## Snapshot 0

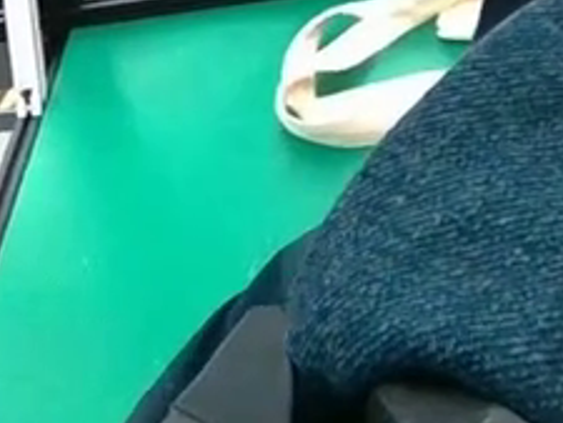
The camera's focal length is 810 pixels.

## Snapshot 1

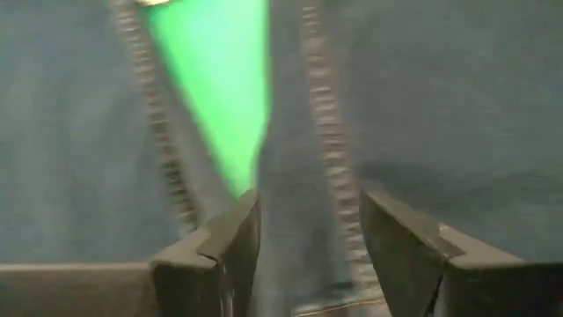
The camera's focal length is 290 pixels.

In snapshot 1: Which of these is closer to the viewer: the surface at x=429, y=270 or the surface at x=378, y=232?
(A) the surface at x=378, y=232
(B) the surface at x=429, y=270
(B)
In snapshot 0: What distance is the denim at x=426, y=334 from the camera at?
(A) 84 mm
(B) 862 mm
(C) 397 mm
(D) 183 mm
(A)
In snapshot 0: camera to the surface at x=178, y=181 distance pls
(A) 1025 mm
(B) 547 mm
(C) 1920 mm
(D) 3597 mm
(B)
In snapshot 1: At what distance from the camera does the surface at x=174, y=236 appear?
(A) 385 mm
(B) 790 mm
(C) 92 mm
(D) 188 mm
(D)
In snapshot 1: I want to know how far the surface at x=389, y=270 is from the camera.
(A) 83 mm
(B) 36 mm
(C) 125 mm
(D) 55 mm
(A)
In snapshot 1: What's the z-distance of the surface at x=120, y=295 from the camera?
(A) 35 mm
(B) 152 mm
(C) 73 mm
(A)
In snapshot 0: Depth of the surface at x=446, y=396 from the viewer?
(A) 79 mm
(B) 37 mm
(A)
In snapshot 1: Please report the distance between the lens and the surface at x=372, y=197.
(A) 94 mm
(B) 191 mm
(A)
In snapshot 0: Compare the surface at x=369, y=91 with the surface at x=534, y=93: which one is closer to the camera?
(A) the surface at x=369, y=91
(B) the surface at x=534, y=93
(B)
